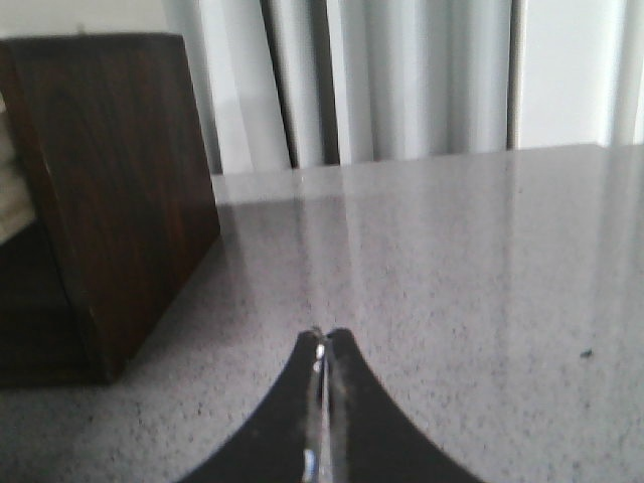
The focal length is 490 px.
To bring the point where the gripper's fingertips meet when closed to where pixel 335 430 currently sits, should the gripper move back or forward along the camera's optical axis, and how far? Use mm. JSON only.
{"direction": "back", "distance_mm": 36}

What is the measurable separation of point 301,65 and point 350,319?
0.467 metres

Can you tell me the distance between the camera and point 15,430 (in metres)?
0.283

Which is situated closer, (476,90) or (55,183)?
(55,183)

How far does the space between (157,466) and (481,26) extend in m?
0.651

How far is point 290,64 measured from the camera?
710mm

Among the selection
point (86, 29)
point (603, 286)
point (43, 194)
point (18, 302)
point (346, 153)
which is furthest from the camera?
point (346, 153)

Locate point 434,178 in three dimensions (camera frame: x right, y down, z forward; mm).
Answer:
(143, -69, 651)

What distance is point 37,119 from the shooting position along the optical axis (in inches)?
9.94

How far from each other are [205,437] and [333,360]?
0.201 meters

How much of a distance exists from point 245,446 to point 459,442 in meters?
0.206

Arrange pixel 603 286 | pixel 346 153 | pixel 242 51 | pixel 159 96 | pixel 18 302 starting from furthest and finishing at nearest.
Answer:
pixel 346 153, pixel 242 51, pixel 159 96, pixel 603 286, pixel 18 302

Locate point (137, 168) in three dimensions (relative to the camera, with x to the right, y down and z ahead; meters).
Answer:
(-0.134, -0.044, 0.352)

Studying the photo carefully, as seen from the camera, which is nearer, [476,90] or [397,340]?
[397,340]

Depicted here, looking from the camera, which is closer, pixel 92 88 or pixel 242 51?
pixel 92 88

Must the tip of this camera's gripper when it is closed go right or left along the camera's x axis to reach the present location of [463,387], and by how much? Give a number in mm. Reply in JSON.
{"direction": "right", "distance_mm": 77}

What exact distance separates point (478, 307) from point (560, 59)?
19.15 inches

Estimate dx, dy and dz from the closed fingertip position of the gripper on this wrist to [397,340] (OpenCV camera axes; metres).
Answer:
(0.047, 0.041, 0.209)

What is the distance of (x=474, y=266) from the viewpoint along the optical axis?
1.355 ft

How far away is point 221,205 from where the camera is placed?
0.631m

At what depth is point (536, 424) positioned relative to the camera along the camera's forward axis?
250mm

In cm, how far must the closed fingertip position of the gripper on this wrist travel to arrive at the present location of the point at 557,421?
18.9

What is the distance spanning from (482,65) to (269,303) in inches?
19.56

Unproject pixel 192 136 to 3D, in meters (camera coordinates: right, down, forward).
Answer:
(-0.125, -0.089, 0.464)

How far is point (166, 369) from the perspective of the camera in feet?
1.054

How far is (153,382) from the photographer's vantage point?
311 mm

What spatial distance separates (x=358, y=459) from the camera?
0.215 ft
